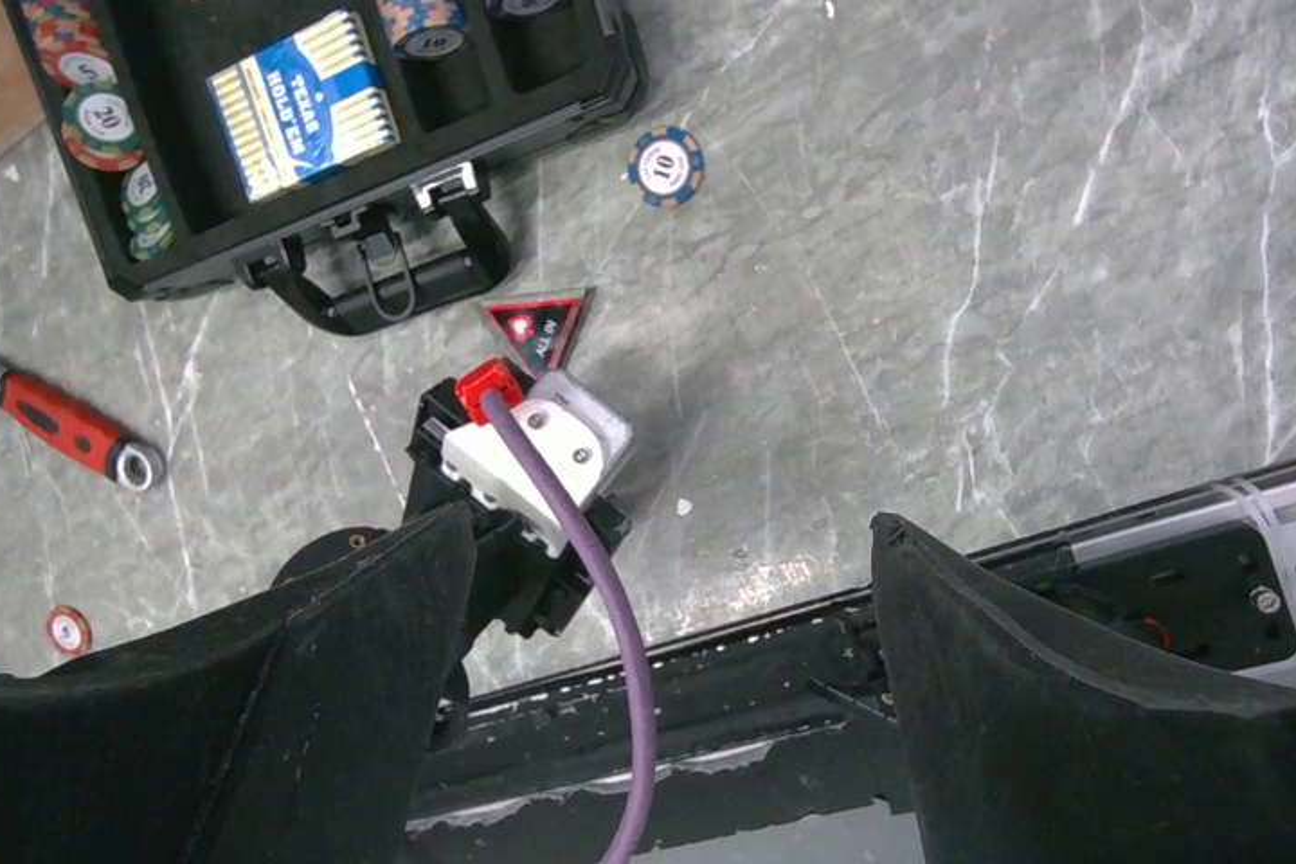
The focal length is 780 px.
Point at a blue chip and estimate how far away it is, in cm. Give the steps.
Pixel: (666, 162)
Edge pixels: (666, 126), (666, 206)
Size in the image = 206 − 126 = 80 px
Real size ≈ 4.0 cm
Distance from the camera = focal length × real size / size in the image = 780 × 4.0 / 80 = 39.0 cm
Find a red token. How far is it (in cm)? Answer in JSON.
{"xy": [67, 629], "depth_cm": 57.8}
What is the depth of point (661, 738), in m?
0.47
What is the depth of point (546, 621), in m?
0.38
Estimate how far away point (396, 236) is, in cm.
42.5
